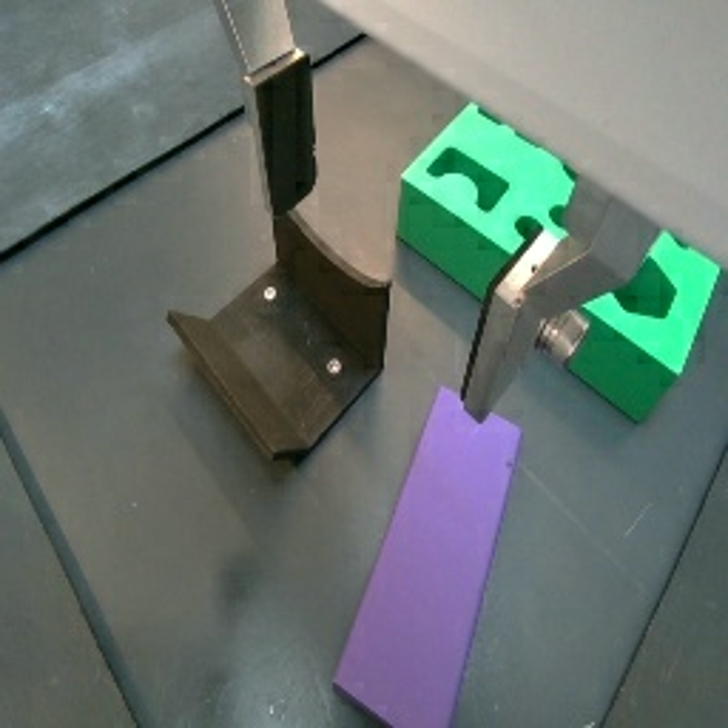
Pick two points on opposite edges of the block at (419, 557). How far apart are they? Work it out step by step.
True size ≈ 5.6 cm
Edge pixels: (385, 546), (484, 579)
Apparent size = √((484 - 385)² + (579 - 546)²) = 104 px
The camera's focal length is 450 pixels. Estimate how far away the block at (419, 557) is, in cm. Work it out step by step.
Depth = focal length × true size / apparent size = 450 × 5.6 / 104 = 24.2 cm
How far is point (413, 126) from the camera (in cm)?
48.4
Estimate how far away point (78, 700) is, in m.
0.222
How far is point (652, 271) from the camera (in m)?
0.334
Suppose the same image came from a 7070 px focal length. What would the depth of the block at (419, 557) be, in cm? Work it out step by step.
Depth = focal length × true size / apparent size = 7070 × 5.6 / 104 = 380.7 cm
